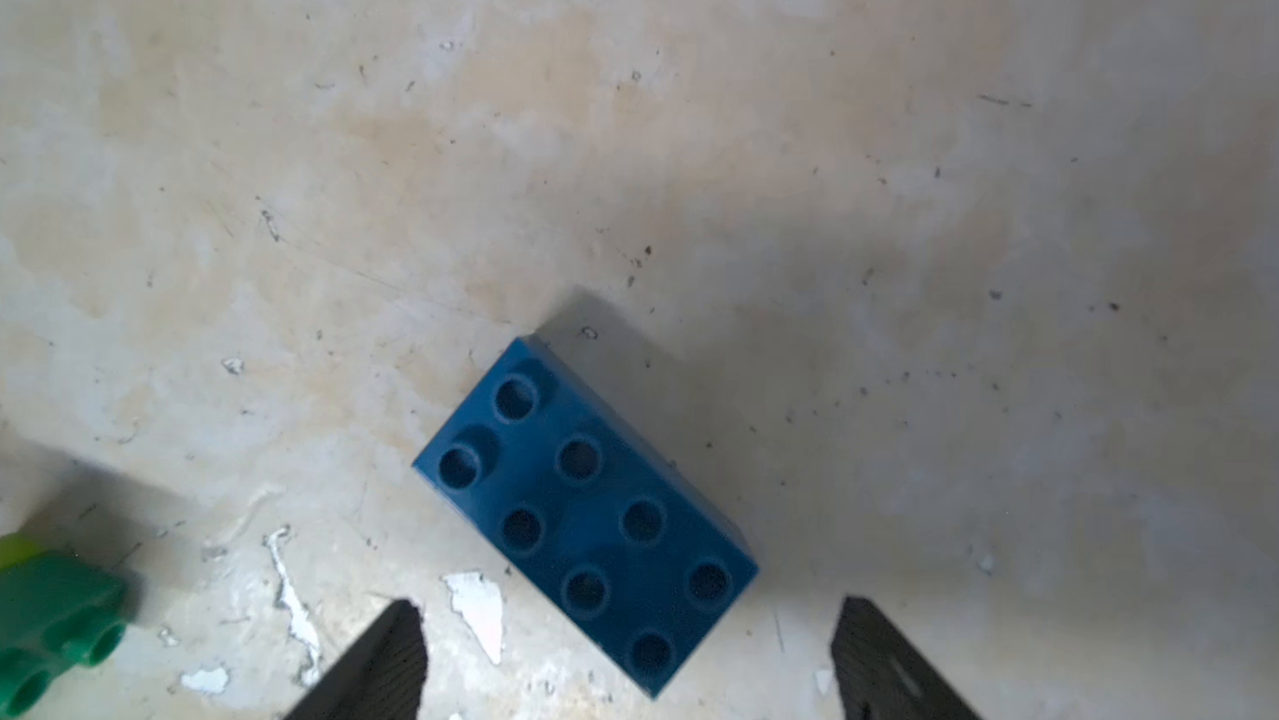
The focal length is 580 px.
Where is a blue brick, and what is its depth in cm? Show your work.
Location: (561, 484)
Opposite edges: (468, 396), (709, 628)
Size in the image = √((709 - 468)² + (628 - 396)²) = 335 px
Physical size ≈ 6.2 cm
Depth = focal length × physical size / size in the image = 580 × 6.2 / 335 = 10.7 cm
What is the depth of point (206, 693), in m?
0.132
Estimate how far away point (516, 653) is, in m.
0.130
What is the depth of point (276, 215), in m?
0.135
